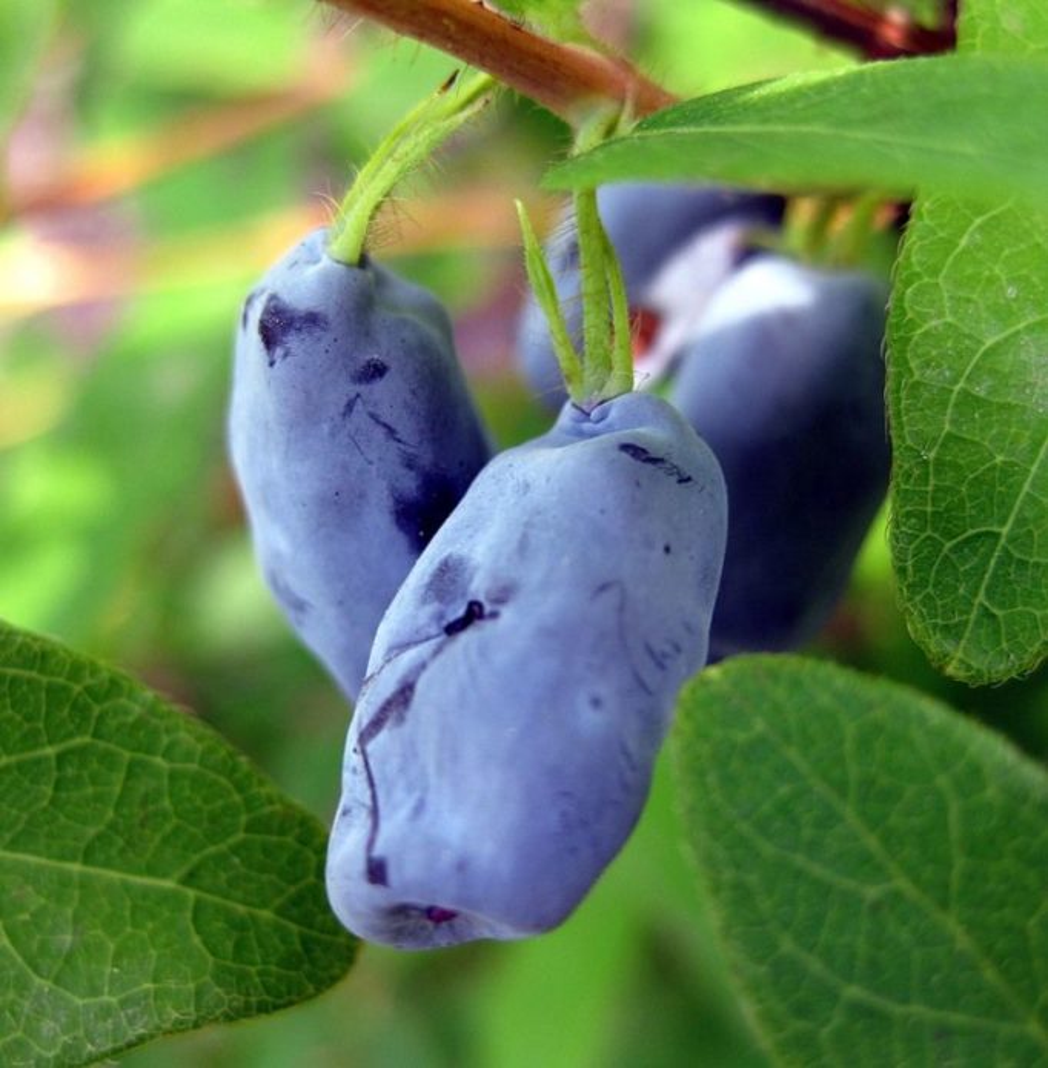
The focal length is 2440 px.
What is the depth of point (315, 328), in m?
0.083
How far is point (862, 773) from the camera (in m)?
0.076
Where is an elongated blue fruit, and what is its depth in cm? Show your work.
Position in the image: (530, 679)
Opposite edges: (401, 947), (664, 403)
Size in the image = sqrt((664 - 401)**2 + (947 - 403)**2) = 604 px
Actual size ~ 1.8 cm
Distance from the camera = focal length * actual size / size in the image = 2440 * 1.8 / 604 = 7.3 cm
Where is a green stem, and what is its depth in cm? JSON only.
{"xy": [593, 292], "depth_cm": 8.1}
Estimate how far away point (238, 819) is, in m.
0.087
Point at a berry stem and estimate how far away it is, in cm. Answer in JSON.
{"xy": [403, 159], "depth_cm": 8.3}
